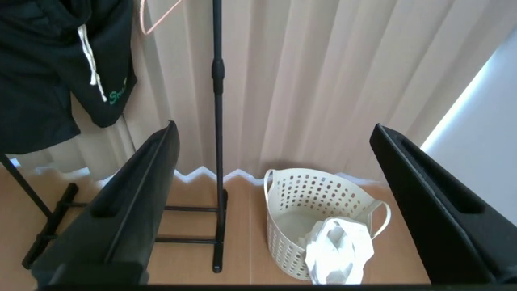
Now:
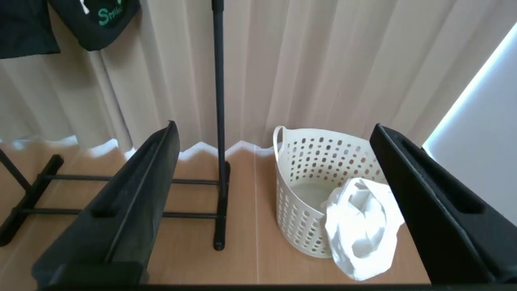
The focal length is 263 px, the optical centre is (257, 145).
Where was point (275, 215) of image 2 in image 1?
[266, 241]
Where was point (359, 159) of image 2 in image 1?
[340, 194]
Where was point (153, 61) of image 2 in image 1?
[161, 108]
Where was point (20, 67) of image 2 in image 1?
hidden
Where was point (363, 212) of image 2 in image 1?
[337, 248]
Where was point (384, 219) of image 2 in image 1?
[354, 255]
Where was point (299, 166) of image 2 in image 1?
[288, 197]
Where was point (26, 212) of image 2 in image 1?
[48, 238]
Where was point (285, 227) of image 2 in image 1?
[274, 254]
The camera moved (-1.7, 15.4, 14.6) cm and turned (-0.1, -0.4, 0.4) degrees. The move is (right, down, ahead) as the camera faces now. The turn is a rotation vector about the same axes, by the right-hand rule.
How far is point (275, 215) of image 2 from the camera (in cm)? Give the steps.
In image 1: (266, 241)
Lens distortion: small
Without the rotation = (266, 241) rotated by (0.1, 0.4, -0.4) degrees = (269, 240)
Disparity in y = 240 - 215 = 25 px
Pixels from centre = 240 - 145 = 95 px
Depth = (focal length · move down - pixels from centre · move ahead) / disparity = (263 · 15.4 - 95 · 14.6) / 25 = (4050.2 - 1387) / 25 = 2663.2 / 25 = 106.5 cm
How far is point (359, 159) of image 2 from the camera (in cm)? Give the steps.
In image 1: (340, 194)
Lens distortion: small
Without the rotation = (340, 194) rotated by (0.1, 0.4, -0.4) degrees = (342, 193)
Disparity in y = 193 - 159 = 34 px
Pixels from centre = 193 - 145 = 48 px
Depth = (focal length · move down - pixels from centre · move ahead) / disparity = (263 · 15.4 - 48 · 14.6) / 34 = (4050.2 - 700.8) / 34 = 3349.4 / 34 = 98.5 cm
